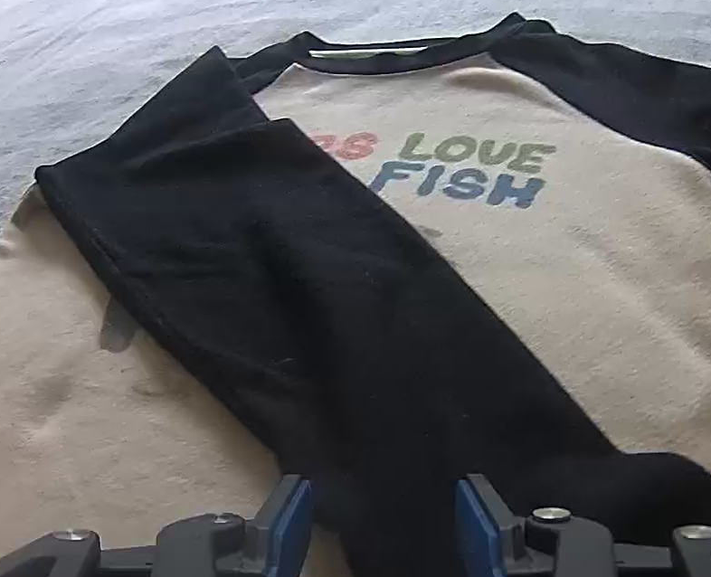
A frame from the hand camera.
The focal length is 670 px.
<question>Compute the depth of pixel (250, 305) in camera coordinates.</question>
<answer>10.3 inches.</answer>
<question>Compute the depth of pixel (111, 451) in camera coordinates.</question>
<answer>9.0 inches.</answer>
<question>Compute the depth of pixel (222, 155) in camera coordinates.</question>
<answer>14.3 inches.</answer>
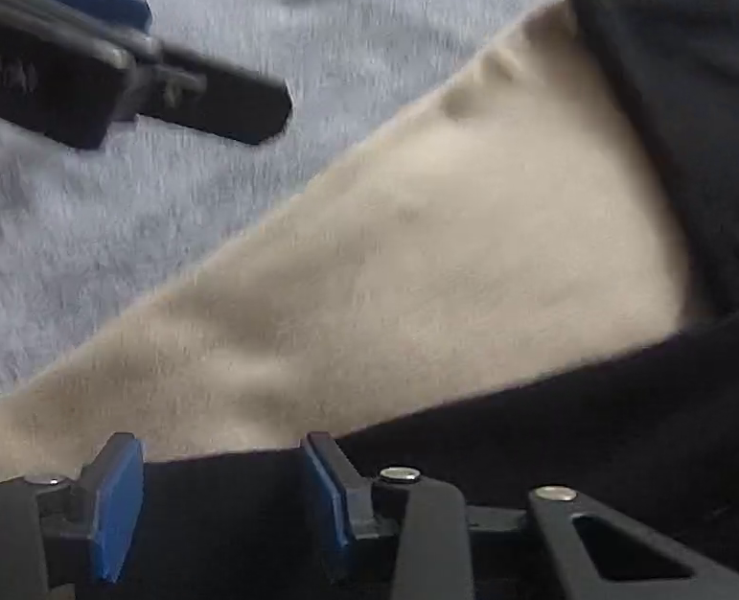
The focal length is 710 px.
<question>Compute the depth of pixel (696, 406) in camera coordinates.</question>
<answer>6.4 inches.</answer>
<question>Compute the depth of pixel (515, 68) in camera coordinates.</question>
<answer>9.8 inches.</answer>
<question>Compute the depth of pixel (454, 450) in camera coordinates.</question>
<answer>6.5 inches.</answer>
